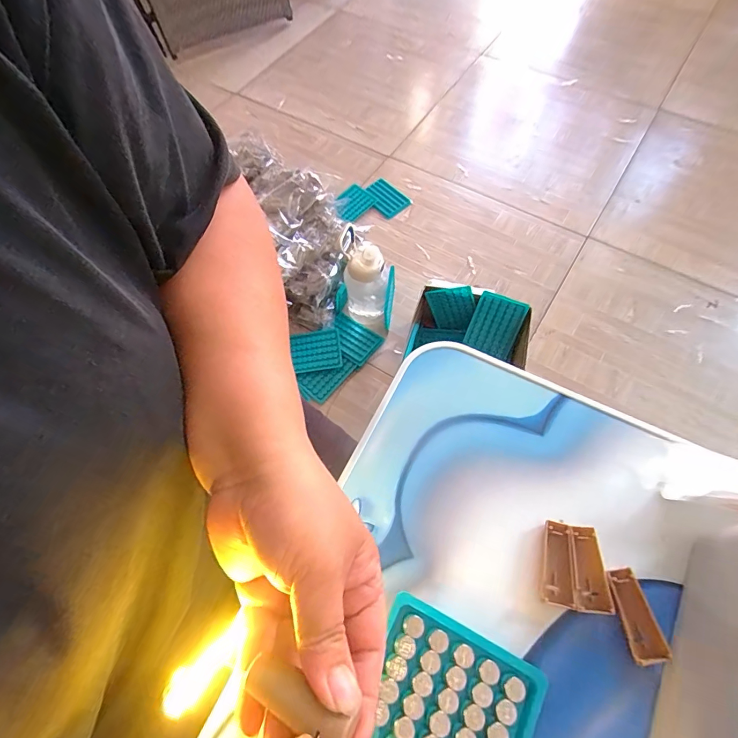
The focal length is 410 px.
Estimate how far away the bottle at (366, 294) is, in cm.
86.6
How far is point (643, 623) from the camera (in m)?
0.246
